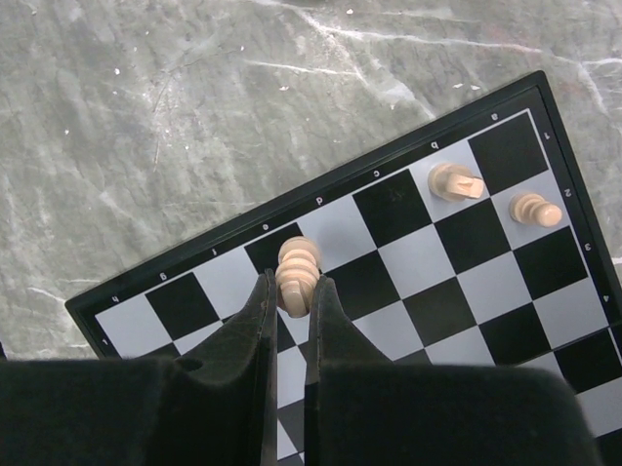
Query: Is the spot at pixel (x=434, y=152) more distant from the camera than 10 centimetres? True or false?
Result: True.
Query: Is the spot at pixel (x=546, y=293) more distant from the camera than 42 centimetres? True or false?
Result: False.
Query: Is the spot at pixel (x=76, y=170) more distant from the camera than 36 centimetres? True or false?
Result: False.
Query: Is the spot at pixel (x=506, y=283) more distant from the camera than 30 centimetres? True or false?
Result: False.
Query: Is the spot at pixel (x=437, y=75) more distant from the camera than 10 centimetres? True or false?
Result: True.
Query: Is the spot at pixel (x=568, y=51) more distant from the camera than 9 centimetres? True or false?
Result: True.
